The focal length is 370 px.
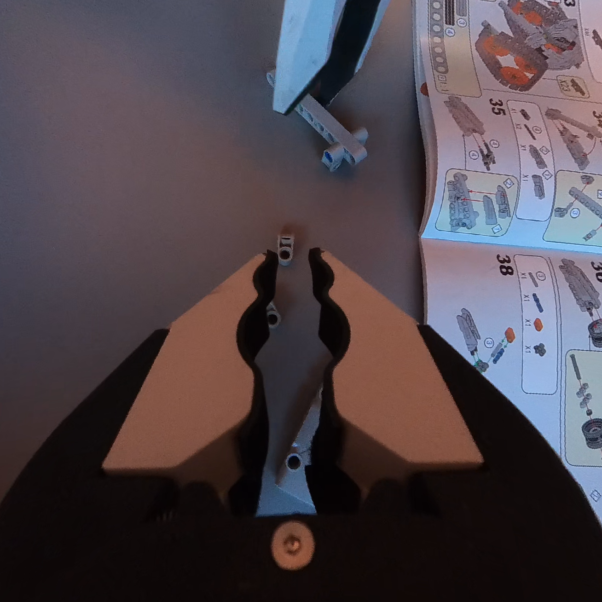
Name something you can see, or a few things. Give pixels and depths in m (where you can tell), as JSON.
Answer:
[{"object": "open instruction booklet", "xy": [527, 133], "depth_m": 0.188}, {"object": "small grey connector", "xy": [286, 250]}]

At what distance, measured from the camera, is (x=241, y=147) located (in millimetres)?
191

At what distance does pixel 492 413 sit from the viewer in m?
0.074

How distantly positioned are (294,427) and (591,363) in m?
0.150

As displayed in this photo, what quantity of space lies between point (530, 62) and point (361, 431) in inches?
9.75

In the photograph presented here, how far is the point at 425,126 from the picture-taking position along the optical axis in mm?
192

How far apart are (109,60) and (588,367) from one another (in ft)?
0.957

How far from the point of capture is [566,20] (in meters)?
0.222

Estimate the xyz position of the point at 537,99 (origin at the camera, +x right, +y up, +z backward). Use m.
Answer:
(0.130, 0.111, -0.200)

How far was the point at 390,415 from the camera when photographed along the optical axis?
0.073m

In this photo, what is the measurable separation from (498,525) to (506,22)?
0.273 meters

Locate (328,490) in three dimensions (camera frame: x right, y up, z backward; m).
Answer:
(0.012, -0.083, -0.165)

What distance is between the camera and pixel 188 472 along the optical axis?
65mm

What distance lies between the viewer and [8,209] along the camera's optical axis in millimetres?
175

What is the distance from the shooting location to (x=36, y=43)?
189 mm
